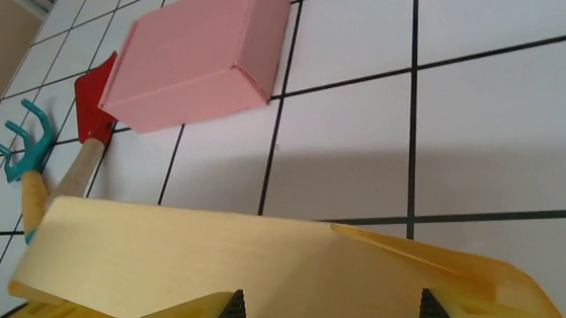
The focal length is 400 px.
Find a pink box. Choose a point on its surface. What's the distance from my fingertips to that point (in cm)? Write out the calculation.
Where the fingertips would meet: pixel (332, 311), depth ≈ 9.3 cm
Pink box: pixel (198, 59), depth ≈ 29.6 cm
Forward = object depth - fingertip depth = 29.6 - 9.3 = 20.3 cm
Right of the fingertips ≈ -9.5 cm
Down from the fingertips ≈ -11.2 cm
Distance = √(forward² + right² + down²) = √(20.3² + (-9.5)² + (-11.2)²) = 25.1 cm
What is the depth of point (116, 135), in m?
0.383
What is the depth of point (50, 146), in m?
0.433
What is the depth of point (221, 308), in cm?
8.1
